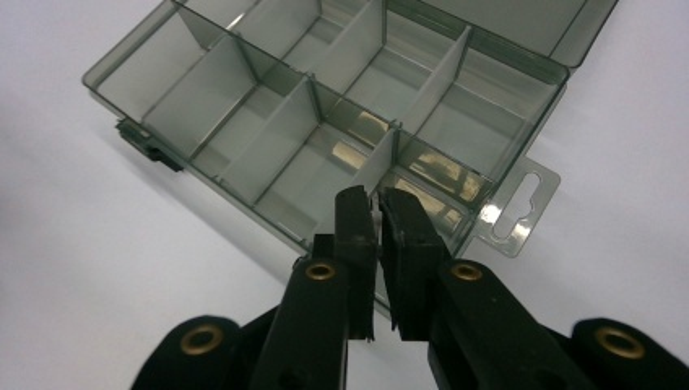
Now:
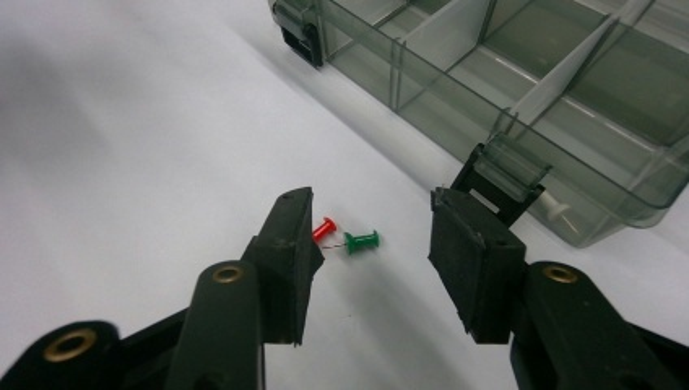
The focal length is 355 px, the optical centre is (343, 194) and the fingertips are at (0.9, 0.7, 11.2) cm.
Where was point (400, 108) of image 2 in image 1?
[255, 202]
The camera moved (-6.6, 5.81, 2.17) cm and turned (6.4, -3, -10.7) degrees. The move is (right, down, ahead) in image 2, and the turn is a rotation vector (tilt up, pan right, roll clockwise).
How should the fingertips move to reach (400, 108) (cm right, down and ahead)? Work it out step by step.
Match in image 1: (255, 202)
Lens distortion: small
Corrected for the turn = (255, 202) rotated by (-6.4, 3, 10.7) degrees = (270, 227)
Shift in x = 270 - 400 = -130 px
Pixels from centre = 270 - 343 = -73 px
Depth = (focal length · move right - pixels from centre · move ahead) / shift = (355 · (-6.6) - (-73) · 2.17) / (-130) = (-2343 - (-158.41)) / (-130) = -2184.59 / (-130) = 16.8 cm
Right of the camera = (x - centre x) · depth / focal length = (400 - 343) · 16.8 / 355 = 2.7 cm
Down from the camera = (y - centre y) · depth / focal length = (108 - 194) · 16.8 / 355 = -4.1 cm
Offset = (right, down, depth) - fingertips = (2.7, -4.1, 16.8) - (0.9, 0.7, 11.2) = (1.8, -4.8, 5.6) cm
If I closed now, would that point be between the fingertips? no
